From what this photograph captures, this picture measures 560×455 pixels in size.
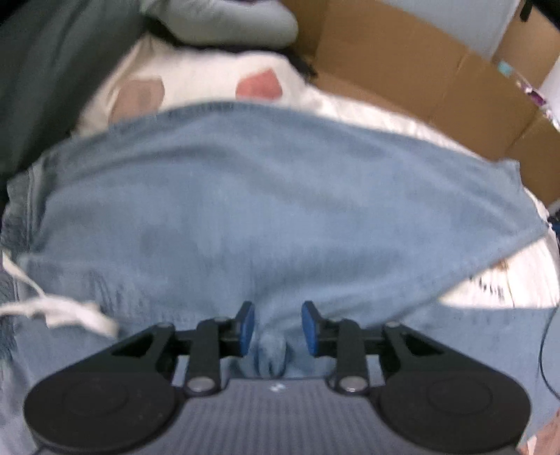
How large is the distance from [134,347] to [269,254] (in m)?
0.141

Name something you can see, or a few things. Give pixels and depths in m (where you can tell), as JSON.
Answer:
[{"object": "white drawstring", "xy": [52, 308]}, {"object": "pale pillow", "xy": [228, 21]}, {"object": "light blue denim garment", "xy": [244, 195], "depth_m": 0.226}, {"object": "white bed sheet", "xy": [217, 73], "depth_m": 0.270}]

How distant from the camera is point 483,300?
0.219 metres

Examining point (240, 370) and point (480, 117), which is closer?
point (240, 370)

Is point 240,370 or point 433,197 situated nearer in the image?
point 240,370

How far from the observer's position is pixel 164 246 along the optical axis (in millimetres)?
186

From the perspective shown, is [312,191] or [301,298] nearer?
[301,298]

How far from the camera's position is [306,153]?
26.4 cm

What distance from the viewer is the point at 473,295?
0.726ft

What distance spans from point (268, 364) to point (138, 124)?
0.889ft

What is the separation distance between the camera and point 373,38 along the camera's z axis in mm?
379

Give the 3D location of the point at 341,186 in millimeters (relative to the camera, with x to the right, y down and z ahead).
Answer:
(64, -62, 256)

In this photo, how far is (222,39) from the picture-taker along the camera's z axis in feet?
0.983

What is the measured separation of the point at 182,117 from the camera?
0.797 ft

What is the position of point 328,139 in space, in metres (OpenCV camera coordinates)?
(0.058, -0.125, 0.280)

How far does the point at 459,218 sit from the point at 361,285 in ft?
0.567

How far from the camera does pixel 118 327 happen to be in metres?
0.148

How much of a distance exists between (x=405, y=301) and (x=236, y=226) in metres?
0.158
